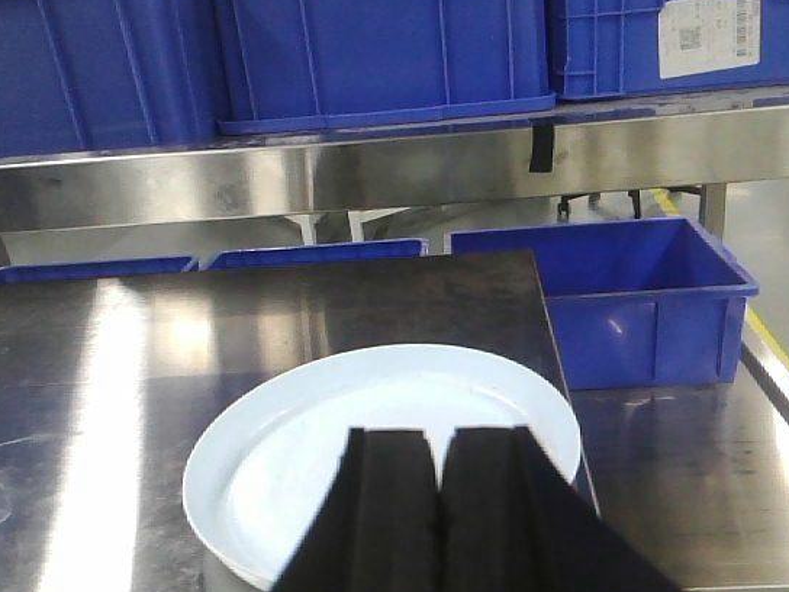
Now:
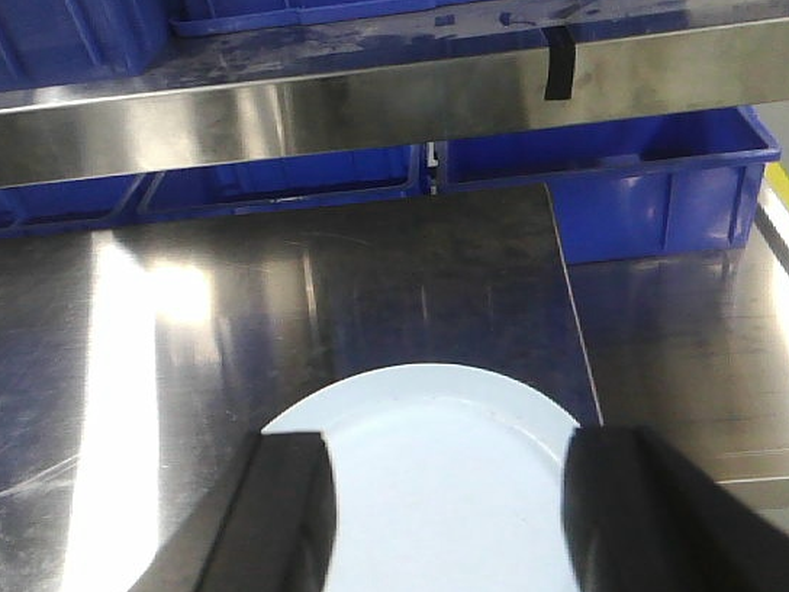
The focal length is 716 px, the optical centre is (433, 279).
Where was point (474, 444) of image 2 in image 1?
[452, 409]
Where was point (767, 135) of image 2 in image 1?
[746, 274]
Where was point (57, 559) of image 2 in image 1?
[60, 483]
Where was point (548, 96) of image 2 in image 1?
[533, 168]
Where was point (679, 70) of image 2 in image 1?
[642, 150]
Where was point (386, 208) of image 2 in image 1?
[388, 262]
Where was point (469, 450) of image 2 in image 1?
[447, 413]
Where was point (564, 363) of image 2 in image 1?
[538, 359]
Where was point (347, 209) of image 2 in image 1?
[353, 263]
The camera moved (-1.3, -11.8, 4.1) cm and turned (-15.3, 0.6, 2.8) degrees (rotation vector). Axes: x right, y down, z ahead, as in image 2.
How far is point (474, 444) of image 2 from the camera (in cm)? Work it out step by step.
Match in image 1: (452, 409)
Lens distortion: small
Without the rotation = (452, 409) rotated by (15.3, -0.6, -2.8) degrees = (446, 215)
Parallax in y = 215 − 444 = -229 px
Pixels from centre = 215 − 279 = -64 px
Depth = (focal length × move down − pixels from centre × move ahead) ÷ parallax = (716 × (-11.8) − (-64) × 4.1) ÷ (-229) = (-8448.8 − (-262.4)) ÷ (-229) = -8186.4 ÷ (-229) = 35.7 cm
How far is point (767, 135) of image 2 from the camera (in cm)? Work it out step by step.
Match in image 1: (746, 274)
Lens distortion: small
Without the rotation = (746, 274) rotated by (15.3, -0.6, -2.8) degrees = (744, 62)
Parallax in y = 62 − 135 = -73 px
Pixels from centre = 62 − 279 = -217 px
Depth = (focal length × move down − pixels from centre × move ahead) ÷ parallax = (716 × (-11.8) − (-217) × 4.1) ÷ (-73) = (-8448.8 − (-889.7)) ÷ (-73) = -7559.1 ÷ (-73) = 103.5 cm
